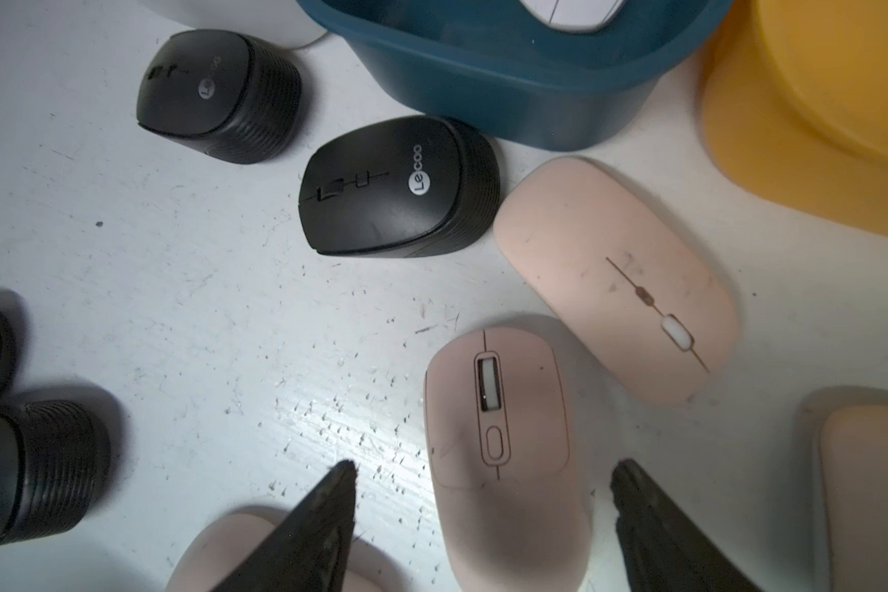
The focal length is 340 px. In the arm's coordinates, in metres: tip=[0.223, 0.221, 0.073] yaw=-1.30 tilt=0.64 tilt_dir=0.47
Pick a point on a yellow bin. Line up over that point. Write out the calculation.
Yellow bin: at (884, 155)
Where the gripper would land: (499, 448)
Error right in the image ≈ 0.107 m
Error up in the image ≈ 0.082 m
Image right, in the arm's axes = (cos(yaw), sin(yaw)) = (cos(-1.30), sin(-1.30)) = (0.267, -0.964)
Image up, in the arm's axes = (-sin(yaw), cos(yaw)) = (0.964, 0.267)
Move = error right × image right + error up × image up = 0.107 × (0.267, -0.964) + 0.082 × (0.964, 0.267) = (0.108, -0.081) m
Goal = tip + move = (0.223, 0.221) + (0.108, -0.081) = (0.331, 0.140) m
Length of the move = √(0.108² + (-0.081)²) = 0.135 m
Lined up to begin with (within 0.02 m)? 0.135 ≥ 0.02, so no
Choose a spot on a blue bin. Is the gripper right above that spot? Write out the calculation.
Blue bin: at (460, 55)
Where the gripper would land: (499, 448)
Error right in the image ≈ -0.010 m
Error up in the image ≈ 0.118 m
Image right, in the arm's axes = (cos(yaw), sin(yaw)) = (cos(-1.30), sin(-1.30)) = (0.267, -0.964)
Image up, in the arm's axes = (-sin(yaw), cos(yaw)) = (0.964, 0.267)
Move = error right × image right + error up × image up = -0.010 × (0.267, -0.964) + 0.118 × (0.964, 0.267) = (0.111, 0.041) m
Goal = tip + move = (0.223, 0.221) + (0.111, 0.041) = (0.334, 0.262) m
Length of the move = √(0.111² + 0.041²) = 0.118 m
Lined up (within 0.02 m)? 0.118 ≥ 0.02, so no
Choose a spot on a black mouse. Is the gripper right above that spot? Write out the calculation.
Black mouse: at (398, 193)
Where the gripper would land: (499, 448)
Error right in the image ≈ -0.044 m
Error up in the image ≈ 0.092 m
Image right, in the arm's axes = (cos(yaw), sin(yaw)) = (cos(-1.30), sin(-1.30)) = (0.267, -0.964)
Image up, in the arm's axes = (-sin(yaw), cos(yaw)) = (0.964, 0.267)
Move = error right × image right + error up × image up = -0.044 × (0.267, -0.964) + 0.092 × (0.964, 0.267) = (0.077, 0.067) m
Goal = tip + move = (0.223, 0.221) + (0.077, 0.067) = (0.300, 0.288) m
Length of the move = √(0.077² + 0.067²) = 0.102 m
Lined up (within 0.02 m)? 0.102 ≥ 0.02, so no
